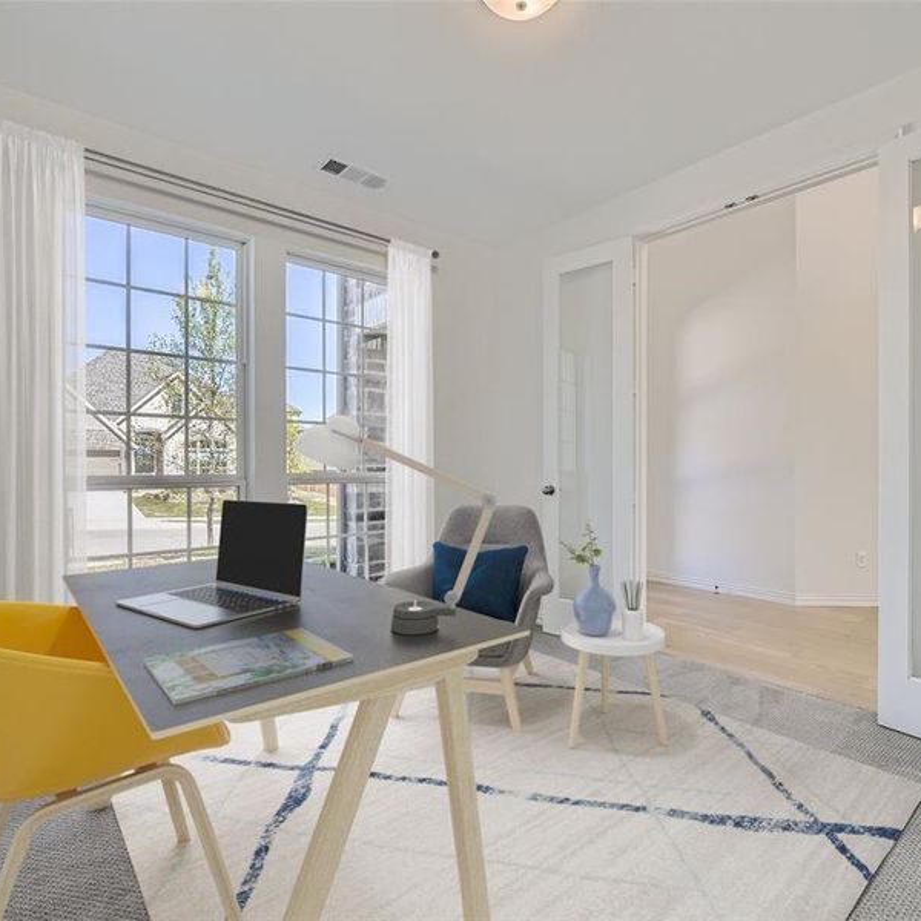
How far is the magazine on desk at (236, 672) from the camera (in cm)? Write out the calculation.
Opposite edges: (157, 684), (338, 646)
True size ≈ 35.2 cm
Apparent size = √((338 − 157)² + (684 − 646)²) = 185 px
Focal length ≈ 590 px
Distance from the camera = focal length × true size ÷ apparent size = 590 × 35.2 ÷ 185 = 112.3 cm
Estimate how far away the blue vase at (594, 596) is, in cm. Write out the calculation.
Opposite edges: (597, 563), (582, 635)
True size ≈ 28.9 cm
Apparent size = √((597 − 582)² + (635 − 563)²) = 74 px
Distance from the camera = focal length × true size ÷ apparent size = 590 × 28.9 ÷ 74 = 230.4 cm
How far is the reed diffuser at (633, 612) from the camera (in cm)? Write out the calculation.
Opposite edges: (633, 579), (634, 639)
True size ≈ 23.6 cm
Apparent size = √((634 − 633)² + (639 − 579)²) = 60 px
Distance from the camera = focal length × true size ÷ apparent size = 590 × 23.6 ÷ 60 = 232.1 cm
